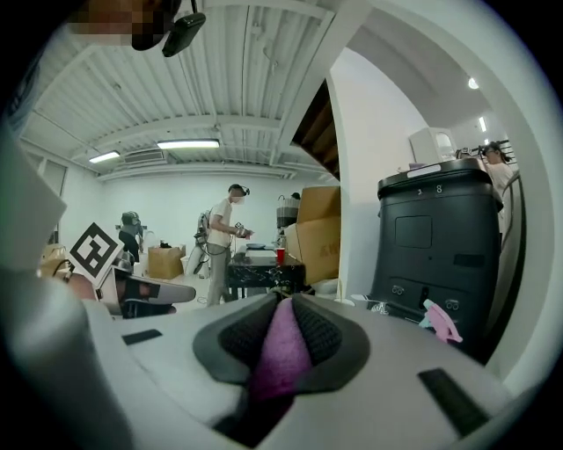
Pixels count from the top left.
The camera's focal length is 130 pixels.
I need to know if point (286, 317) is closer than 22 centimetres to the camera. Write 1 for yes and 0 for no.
1
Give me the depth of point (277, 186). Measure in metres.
3.521 metres.
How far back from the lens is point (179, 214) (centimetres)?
282.4 centimetres.
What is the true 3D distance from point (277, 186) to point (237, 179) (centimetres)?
107.2 centimetres.
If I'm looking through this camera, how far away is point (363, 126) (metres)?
0.809 metres.
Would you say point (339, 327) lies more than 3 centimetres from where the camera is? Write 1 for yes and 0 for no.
1
